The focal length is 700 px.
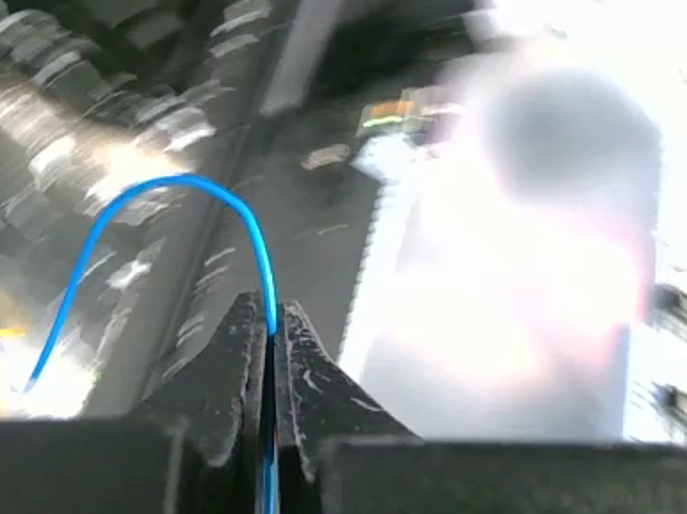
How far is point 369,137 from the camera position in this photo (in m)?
0.557

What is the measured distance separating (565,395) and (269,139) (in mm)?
368

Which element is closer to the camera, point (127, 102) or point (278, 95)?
point (127, 102)

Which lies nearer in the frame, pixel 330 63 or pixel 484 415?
pixel 330 63

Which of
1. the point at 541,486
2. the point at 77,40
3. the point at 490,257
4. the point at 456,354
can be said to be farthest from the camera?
the point at 490,257

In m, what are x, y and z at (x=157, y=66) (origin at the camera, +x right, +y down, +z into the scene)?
(-0.107, -0.110, 0.388)

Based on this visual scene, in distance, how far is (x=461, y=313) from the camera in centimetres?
59.8

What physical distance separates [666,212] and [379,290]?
1.527 feet

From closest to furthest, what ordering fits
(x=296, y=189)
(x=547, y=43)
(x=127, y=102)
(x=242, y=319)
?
(x=242, y=319), (x=127, y=102), (x=296, y=189), (x=547, y=43)

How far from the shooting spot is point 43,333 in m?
0.382

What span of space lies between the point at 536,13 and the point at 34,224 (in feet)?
1.069

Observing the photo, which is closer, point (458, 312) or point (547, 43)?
point (458, 312)

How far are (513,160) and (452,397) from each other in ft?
0.824

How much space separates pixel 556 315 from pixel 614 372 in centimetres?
9.7

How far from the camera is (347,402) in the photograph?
9.1cm

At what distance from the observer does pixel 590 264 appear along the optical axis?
0.731m

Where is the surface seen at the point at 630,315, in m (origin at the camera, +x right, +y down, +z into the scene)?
(0.300, 0.061, 0.757)

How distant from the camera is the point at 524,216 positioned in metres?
0.681

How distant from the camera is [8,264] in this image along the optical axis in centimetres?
37.7

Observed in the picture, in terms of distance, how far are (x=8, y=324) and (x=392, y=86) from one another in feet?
0.996

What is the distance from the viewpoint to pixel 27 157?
0.394 meters

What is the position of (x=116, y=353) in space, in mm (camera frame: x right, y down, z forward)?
(-136, 58, 409)

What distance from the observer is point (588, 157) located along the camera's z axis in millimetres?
774
